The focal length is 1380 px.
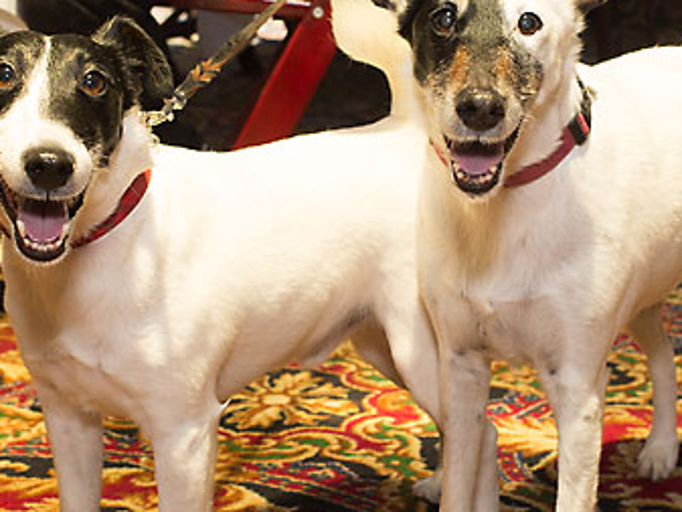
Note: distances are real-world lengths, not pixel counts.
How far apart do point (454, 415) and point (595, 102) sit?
1.45 feet

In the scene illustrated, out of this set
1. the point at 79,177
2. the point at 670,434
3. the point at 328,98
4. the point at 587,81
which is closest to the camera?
the point at 79,177

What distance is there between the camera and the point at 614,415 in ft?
8.27

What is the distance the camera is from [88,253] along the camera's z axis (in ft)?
5.28

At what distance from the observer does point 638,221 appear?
170cm

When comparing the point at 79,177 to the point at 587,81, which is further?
the point at 587,81

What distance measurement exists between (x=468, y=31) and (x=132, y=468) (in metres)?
1.06

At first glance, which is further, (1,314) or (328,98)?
(328,98)

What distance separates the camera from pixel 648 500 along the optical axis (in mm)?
2181

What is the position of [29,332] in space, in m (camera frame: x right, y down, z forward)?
(-0.37, 0.09, 1.66)

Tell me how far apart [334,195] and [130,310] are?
343mm

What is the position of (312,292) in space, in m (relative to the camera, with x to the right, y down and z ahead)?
(-0.04, 0.05, 1.79)

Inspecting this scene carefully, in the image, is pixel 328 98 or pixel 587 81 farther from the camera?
pixel 328 98

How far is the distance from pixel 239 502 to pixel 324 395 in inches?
19.3

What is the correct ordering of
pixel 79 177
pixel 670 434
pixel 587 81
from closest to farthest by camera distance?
pixel 79 177, pixel 587 81, pixel 670 434

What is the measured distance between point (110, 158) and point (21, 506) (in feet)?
2.61

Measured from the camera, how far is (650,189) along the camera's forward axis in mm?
1730

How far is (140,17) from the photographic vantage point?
2454mm

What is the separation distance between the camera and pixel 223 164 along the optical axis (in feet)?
5.87

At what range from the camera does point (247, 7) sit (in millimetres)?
2448

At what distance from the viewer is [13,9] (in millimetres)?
2496

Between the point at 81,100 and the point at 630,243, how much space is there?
678 mm

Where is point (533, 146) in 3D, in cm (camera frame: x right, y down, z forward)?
(23, -13, 162)
